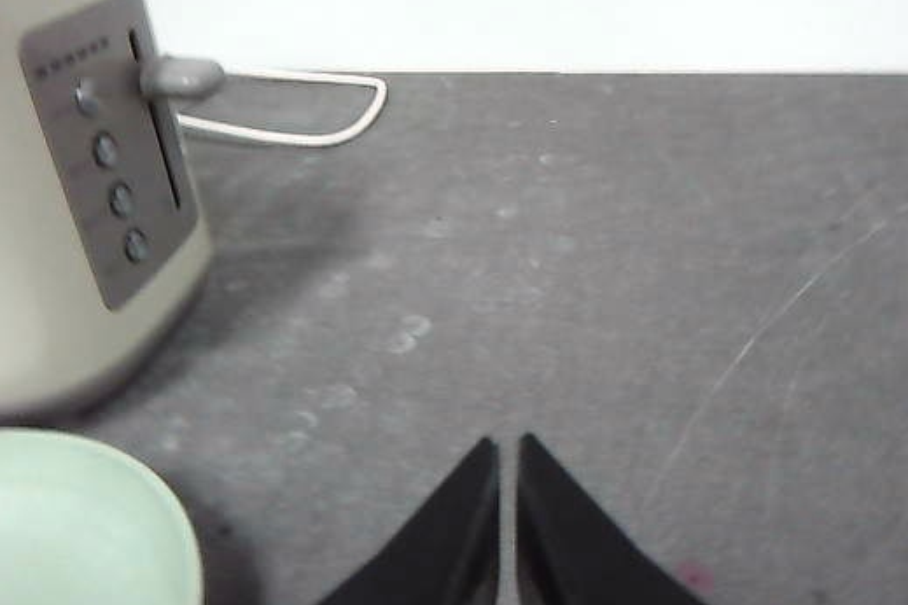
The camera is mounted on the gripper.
In this photo, the way the plate located at column 35, row 570 must go, left or right, to reach the grey lever located at column 184, row 74 is right.
Looking at the image, the grey lever located at column 184, row 74 is positioned relative to the plate located at column 35, row 570 in this vertical direction: up.
